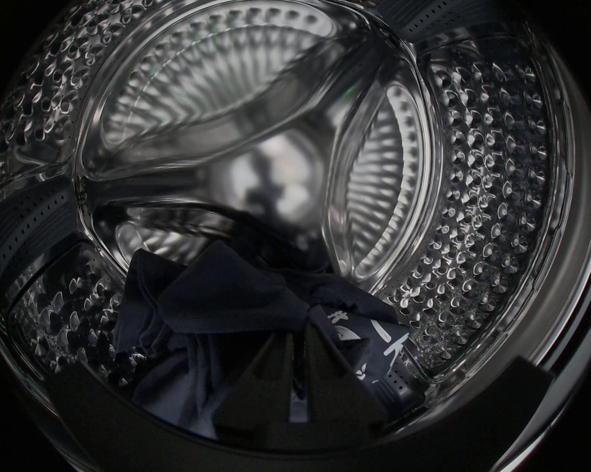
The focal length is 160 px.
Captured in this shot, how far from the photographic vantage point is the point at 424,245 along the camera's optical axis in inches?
8.54

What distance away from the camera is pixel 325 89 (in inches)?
4.03

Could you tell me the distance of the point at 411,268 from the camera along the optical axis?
22.5 cm

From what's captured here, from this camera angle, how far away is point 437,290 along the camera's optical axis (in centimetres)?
17.9

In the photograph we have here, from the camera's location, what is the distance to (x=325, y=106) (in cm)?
11.2

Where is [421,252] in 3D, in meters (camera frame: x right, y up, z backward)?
(0.208, -0.030, -0.218)

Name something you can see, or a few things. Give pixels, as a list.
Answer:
- dark blue garment [216, 294]

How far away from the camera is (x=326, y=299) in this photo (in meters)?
0.117

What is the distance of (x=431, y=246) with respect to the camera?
8.20 inches

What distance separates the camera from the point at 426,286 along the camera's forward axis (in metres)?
0.197

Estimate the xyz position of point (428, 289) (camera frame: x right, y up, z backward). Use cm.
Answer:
(20.4, -8.4, -19.3)
